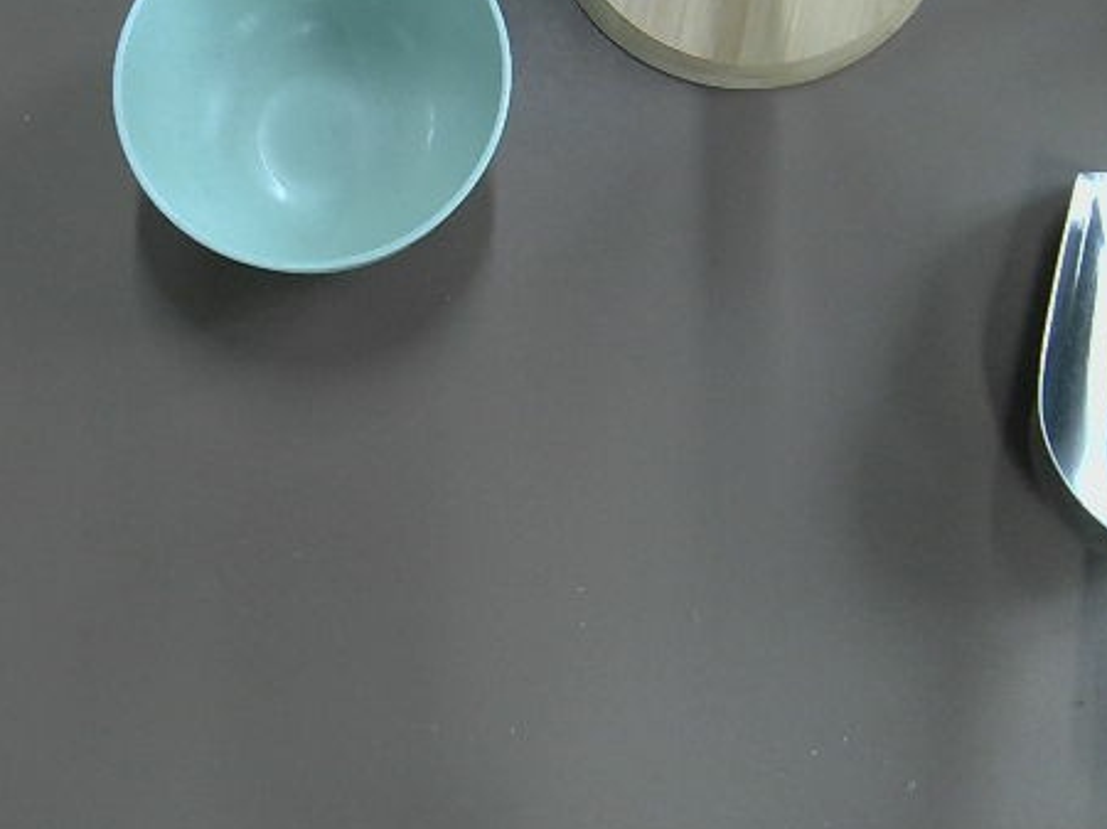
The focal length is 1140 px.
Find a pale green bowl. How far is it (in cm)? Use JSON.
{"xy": [311, 72], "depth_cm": 43.0}
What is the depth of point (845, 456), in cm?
40.4
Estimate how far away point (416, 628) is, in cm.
40.6
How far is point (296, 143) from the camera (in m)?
0.428
